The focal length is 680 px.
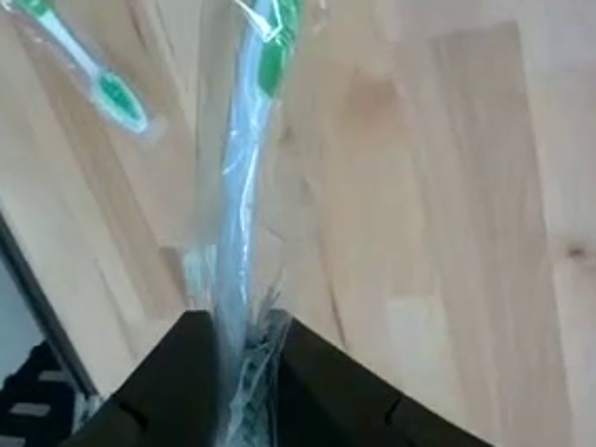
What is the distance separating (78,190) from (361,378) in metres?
0.28

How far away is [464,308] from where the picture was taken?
310 mm

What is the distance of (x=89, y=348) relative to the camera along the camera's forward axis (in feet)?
1.36

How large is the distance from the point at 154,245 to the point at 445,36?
17.5cm

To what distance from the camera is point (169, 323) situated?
37.6cm

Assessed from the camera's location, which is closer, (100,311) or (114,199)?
(114,199)

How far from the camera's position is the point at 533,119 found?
256mm

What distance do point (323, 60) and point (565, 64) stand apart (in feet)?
0.27

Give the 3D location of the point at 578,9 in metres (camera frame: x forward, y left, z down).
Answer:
(0.233, -0.086, -0.067)

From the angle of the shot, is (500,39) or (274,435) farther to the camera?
(500,39)

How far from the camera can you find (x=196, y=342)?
0.304 feet

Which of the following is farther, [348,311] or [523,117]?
[348,311]

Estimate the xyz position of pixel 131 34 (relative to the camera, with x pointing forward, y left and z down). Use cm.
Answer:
(28.3, 7.0, -7.9)

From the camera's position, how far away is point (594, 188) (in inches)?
10.37

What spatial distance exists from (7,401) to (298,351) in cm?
60.6

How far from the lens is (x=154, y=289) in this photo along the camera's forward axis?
365 millimetres

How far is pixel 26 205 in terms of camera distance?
0.36 m
